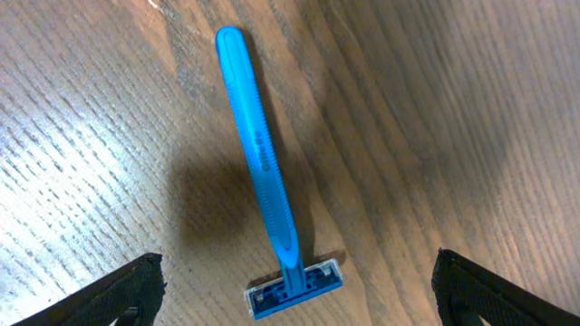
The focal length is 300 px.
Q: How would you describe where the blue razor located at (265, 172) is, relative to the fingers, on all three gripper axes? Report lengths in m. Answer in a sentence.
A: The blue razor located at (265, 172) is 0.009 m to the left, 0.021 m up and 0.026 m forward.
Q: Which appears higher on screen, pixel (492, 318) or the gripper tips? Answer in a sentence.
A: In the picture, the gripper tips appear higher than pixel (492, 318).
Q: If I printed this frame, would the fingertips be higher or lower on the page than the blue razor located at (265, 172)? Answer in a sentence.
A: In the frame, the fingertips appear lower than the blue razor located at (265, 172).
